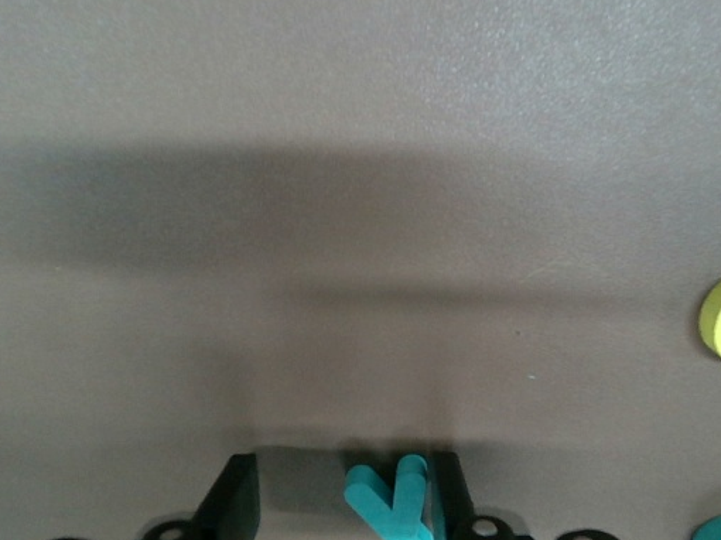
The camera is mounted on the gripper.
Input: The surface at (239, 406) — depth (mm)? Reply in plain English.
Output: Judging by eye, the surface at (239, 406) is 155 millimetres from the camera.
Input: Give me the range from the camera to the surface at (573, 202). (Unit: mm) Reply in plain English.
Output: Seen from the camera, the surface at (573, 202) lies at a depth of 134 millimetres.
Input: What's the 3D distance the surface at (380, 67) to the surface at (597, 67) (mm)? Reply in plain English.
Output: Between the surface at (380, 67) and the surface at (597, 67), the distance is 51 millimetres.
